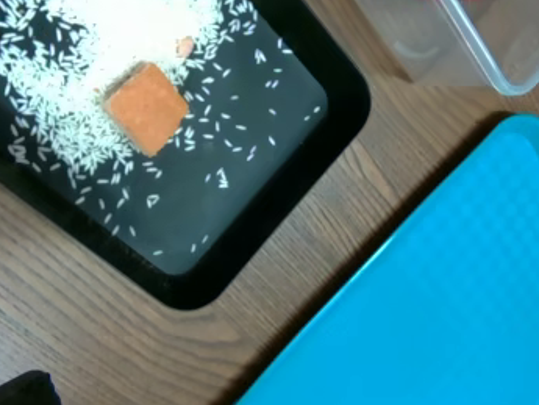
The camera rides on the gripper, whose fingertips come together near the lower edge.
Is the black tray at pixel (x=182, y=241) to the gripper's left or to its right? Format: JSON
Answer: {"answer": "left"}
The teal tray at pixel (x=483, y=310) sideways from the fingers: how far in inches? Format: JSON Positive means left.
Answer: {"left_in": -6.4}
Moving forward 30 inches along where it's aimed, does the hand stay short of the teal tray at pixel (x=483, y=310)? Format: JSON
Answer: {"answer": false}
